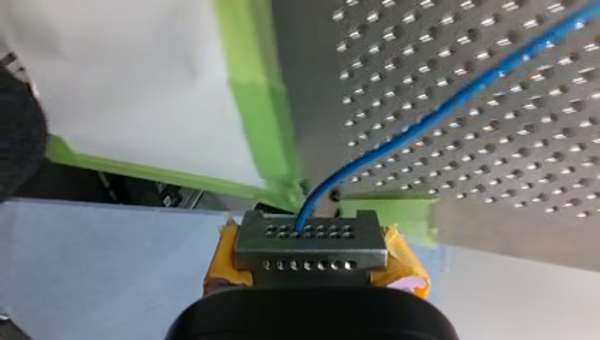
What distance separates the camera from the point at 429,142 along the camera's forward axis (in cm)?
30.0

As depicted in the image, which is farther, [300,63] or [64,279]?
[64,279]

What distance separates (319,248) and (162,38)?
0.842 ft

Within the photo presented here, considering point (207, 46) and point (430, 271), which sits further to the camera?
point (430, 271)

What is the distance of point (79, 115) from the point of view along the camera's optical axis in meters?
0.429

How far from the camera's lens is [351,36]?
256 millimetres

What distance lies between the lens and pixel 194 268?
48.2cm

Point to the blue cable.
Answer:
(437, 112)

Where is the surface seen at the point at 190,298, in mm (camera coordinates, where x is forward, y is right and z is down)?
(519, -135, 141)

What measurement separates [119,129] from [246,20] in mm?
211

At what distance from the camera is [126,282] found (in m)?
0.519

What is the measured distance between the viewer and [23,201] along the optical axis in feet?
1.531

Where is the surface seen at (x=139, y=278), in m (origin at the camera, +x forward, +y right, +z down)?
(0.509, -0.193, 0.115)

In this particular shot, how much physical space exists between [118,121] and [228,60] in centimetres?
16.6

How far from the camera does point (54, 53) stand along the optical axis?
0.380m

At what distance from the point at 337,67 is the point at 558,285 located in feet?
0.918

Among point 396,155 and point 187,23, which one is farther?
point 396,155

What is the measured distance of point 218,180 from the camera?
0.426 m
